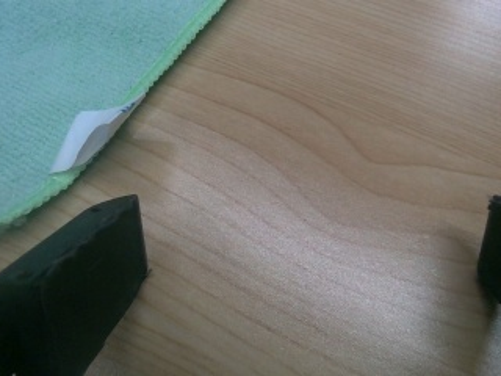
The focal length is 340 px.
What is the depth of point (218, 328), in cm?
8.9
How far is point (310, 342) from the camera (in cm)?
8.8
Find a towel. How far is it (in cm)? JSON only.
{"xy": [54, 58], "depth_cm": 13.3}
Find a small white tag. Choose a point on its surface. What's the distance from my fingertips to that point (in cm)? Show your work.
Where the fingertips would meet: at (307, 213), depth ≈ 11.2 cm
Small white tag: at (96, 124), depth ≈ 10.7 cm
Forward = object depth − fingertip depth = 10.7 − 11.2 = -0.5 cm
Right of the fingertips ≈ -6.7 cm
Down from the fingertips ≈ -2.9 cm
Straight-line distance = √(forward² + right² + down²) = √((-0.5)² + (-6.7)² + (-2.9)²) = 7.3 cm
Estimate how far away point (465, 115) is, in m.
0.120
